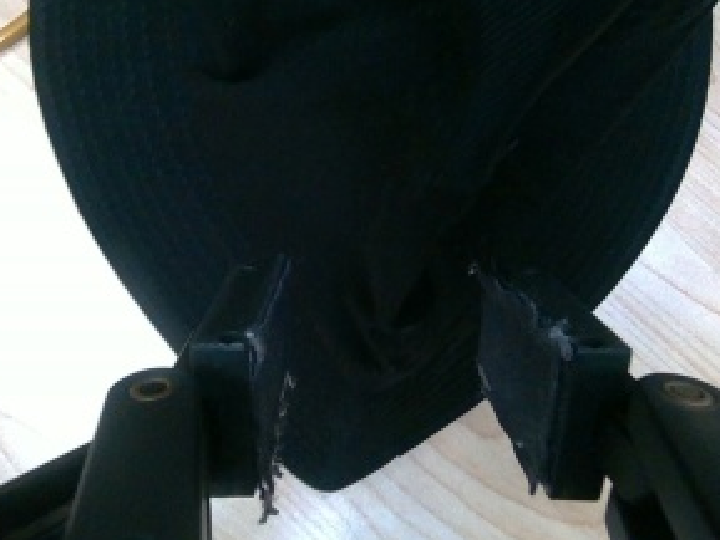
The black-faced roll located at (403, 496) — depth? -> The camera can't see the black-faced roll from here.
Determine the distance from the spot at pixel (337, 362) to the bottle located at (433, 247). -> No bottle in view, so I can't say.
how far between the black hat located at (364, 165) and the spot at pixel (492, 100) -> That's roughly 5.1 cm.
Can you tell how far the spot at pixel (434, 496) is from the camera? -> 20.7 cm from the camera.
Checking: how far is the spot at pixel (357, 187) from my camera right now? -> It's 19.4 cm away.
